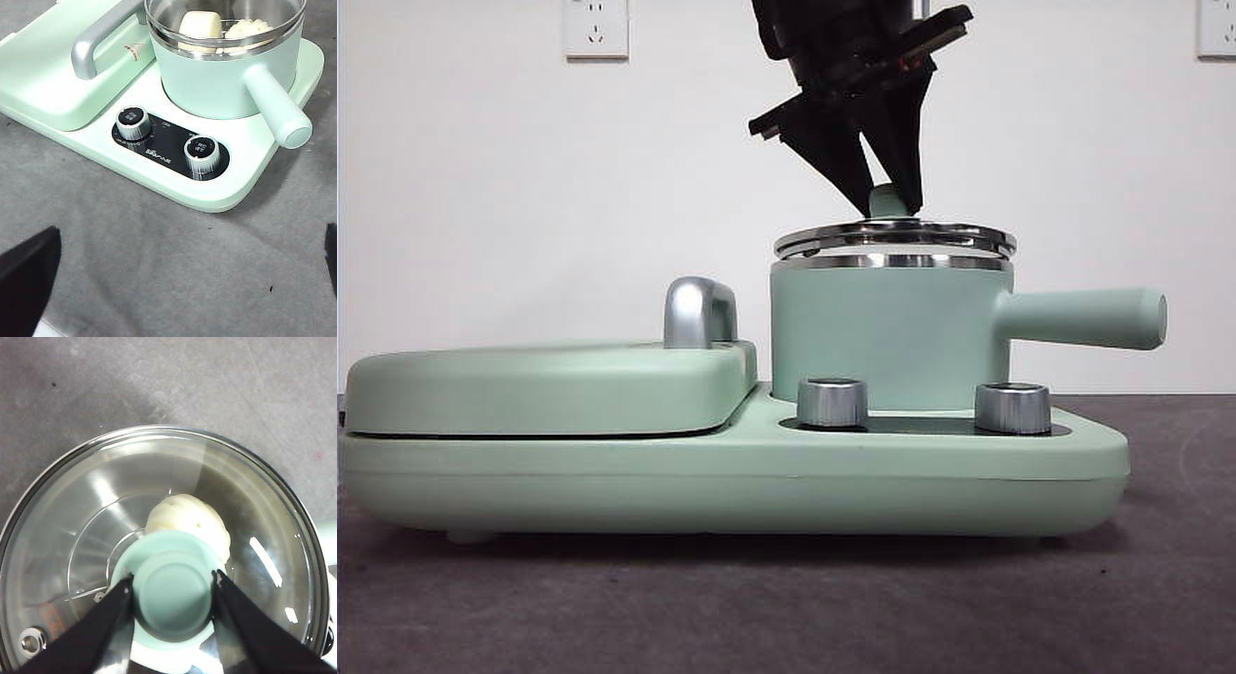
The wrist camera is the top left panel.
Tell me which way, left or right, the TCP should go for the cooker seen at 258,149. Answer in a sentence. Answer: Relative to the gripper, the cooker seen at 258,149 is on the right.
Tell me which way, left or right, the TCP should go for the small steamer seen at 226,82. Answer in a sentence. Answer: Relative to the gripper, the small steamer seen at 226,82 is on the right.
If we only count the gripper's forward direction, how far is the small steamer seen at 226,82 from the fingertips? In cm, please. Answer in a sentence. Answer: Projected onto the approach axis, the distance from the fingertips to the small steamer seen at 226,82 comes to 27.3 centimeters.
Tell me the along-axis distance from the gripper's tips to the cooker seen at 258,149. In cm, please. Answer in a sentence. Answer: Counting only the direction the gripper points, the cooker seen at 258,149 is ahead of the jaw tips by 26.2 centimeters.
